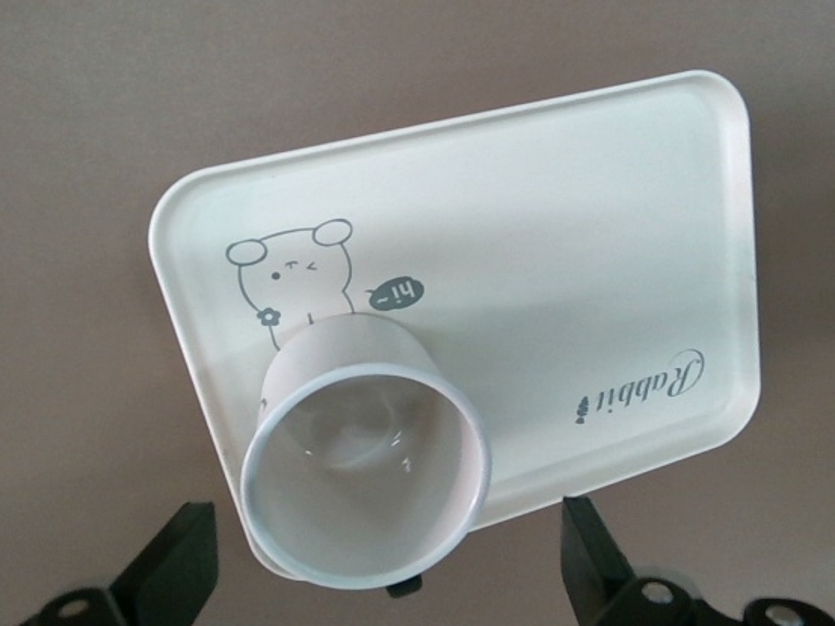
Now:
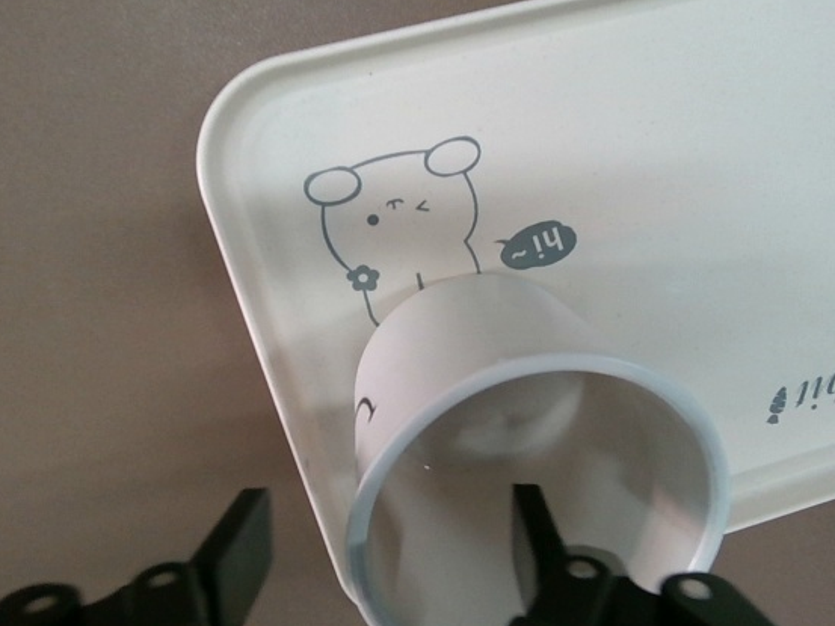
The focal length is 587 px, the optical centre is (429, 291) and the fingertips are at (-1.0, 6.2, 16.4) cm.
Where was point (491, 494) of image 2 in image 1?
[357, 474]
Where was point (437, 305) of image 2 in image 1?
[316, 333]
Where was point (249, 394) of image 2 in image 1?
[184, 401]
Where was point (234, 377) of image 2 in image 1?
[173, 390]
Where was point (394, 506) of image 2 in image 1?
[281, 475]
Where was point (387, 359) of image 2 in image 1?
[278, 371]
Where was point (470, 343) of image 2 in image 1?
[328, 356]
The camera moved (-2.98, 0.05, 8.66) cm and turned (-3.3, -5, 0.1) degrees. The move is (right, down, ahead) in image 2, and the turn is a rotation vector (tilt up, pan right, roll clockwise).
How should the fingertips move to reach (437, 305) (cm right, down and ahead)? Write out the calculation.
Same point in image 1: (316, 333)
Lens distortion: small
With the camera's turn undone = (316, 333) rotated by (3.3, 5, -0.1) degrees = (369, 299)
Shift in x = 369 - 437 = -68 px
Pixels from centre = 369 - 429 = -60 px
Depth = (focal length * move right - pixels from centre * move ahead) / shift = (587 * (-2.98) - (-60) * 8.66) / (-68) = (-1749.26 - (-519.6)) / (-68) = -1229.66 / (-68) = 18.1 cm
Right of the camera = (x - centre x) * depth / focal length = (437 - 429) * 18.1 / 587 = 0.2 cm
Down from the camera = (y - centre y) * depth / focal length = (305 - 291) * 18.1 / 587 = 0.4 cm
Offset = (right, down, depth) - fingertips = (0.2, 0.4, 18.1) - (-1.0, 6.2, 16.4) = (1.2, -5.8, 1.7) cm
Would the fingertips close on that exact spot? no
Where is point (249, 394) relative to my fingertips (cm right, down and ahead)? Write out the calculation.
Same point in image 1: (184, 401)
Lens distortion: small
With the camera's turn undone = (184, 401) rotated by (3.3, 5, -0.1) degrees = (244, 364)
Shift in y = 364 - 394 = -30 px
Pixels from centre = 364 - 291 = 73 px
Depth = (focal length * move down - pixels from centre * move ahead) / shift = (587 * 0.05 - 73 * 8.66) / (-30) = (29.35 - 632.18) / (-30) = -602.83 / (-30) = 20.1 cm
Right of the camera = (x - centre x) * depth / focal length = (249 - 429) * 20.1 / 587 = -6.2 cm
Down from the camera = (y - centre y) * depth / focal length = (394 - 291) * 20.1 / 587 = 3.5 cm
Offset = (right, down, depth) - fingertips = (-6.2, 3.5, 20.1) - (-1.0, 6.2, 16.4) = (-5.2, -2.7, 3.7) cm
Would the fingertips close on that exact spot? no
